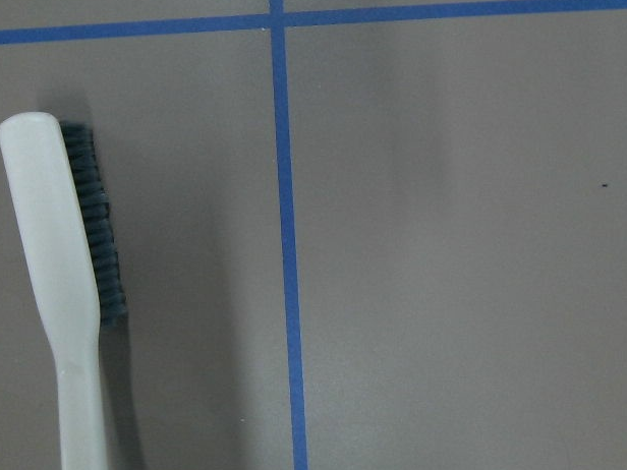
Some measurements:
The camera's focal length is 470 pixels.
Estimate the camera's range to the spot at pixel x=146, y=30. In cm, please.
about 33.5 cm
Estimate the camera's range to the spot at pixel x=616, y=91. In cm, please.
about 33.5 cm
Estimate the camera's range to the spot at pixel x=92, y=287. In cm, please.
about 29.6 cm
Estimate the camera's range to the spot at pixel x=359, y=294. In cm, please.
about 34.2 cm
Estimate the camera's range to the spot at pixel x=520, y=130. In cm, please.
about 33.7 cm
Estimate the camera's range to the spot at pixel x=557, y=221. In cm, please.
about 33.9 cm
